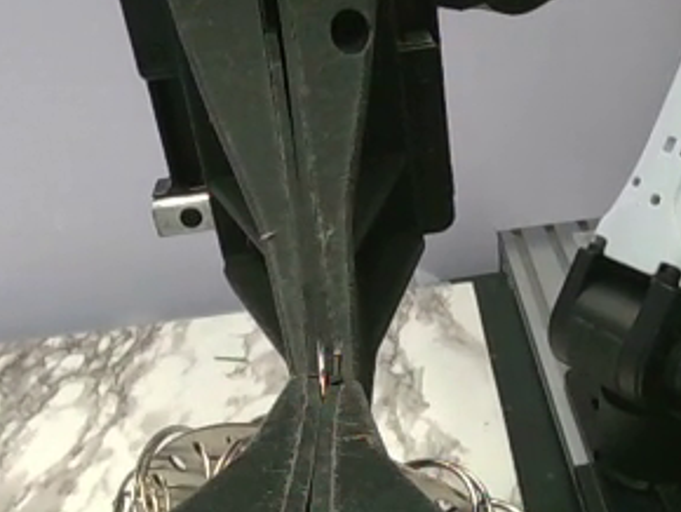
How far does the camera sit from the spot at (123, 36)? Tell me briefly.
Measured from the camera, the spot at (123, 36) is 73.0 cm away.
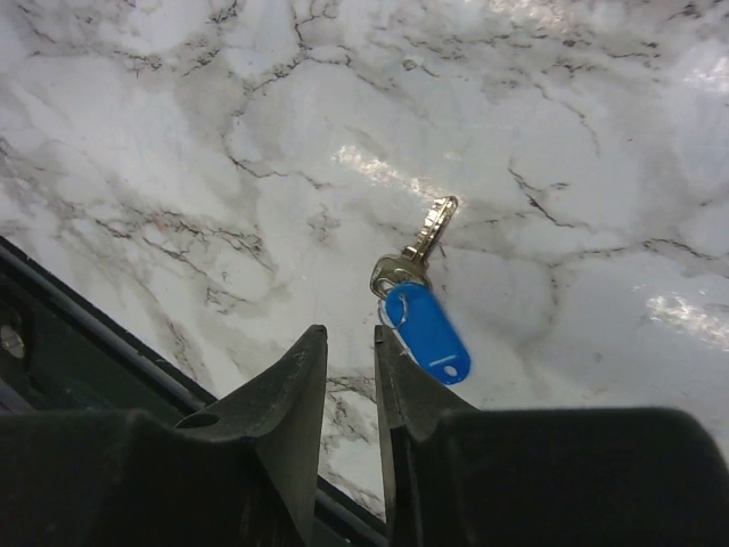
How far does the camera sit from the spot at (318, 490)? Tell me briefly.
Measured from the camera, the spot at (318, 490) is 26.7 cm away.
